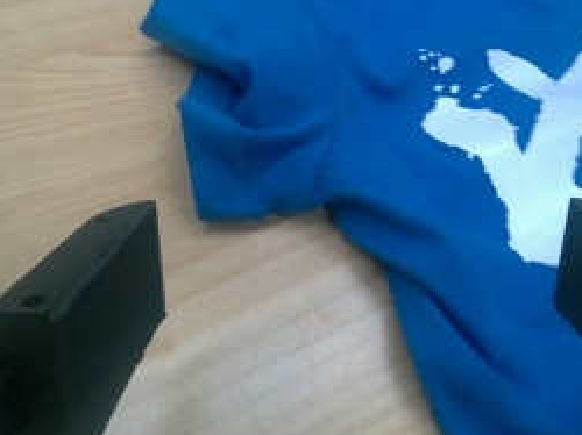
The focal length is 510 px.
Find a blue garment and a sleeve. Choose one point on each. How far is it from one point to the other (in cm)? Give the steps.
Blue garment: pixel (464, 70), depth ~ 20.5 cm
Sleeve: pixel (233, 17), depth ~ 17.7 cm
Difference across the image ~ 9.1 cm
Depth difference = 20.5 - 17.7 = 2.8 cm
Distance = sqrt(difference across the image**2 + depth difference**2) = sqrt(9.1**2 + 2.8**2) = 9.5 cm
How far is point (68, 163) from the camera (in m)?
0.17
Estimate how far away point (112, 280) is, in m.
0.08
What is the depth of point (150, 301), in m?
0.09
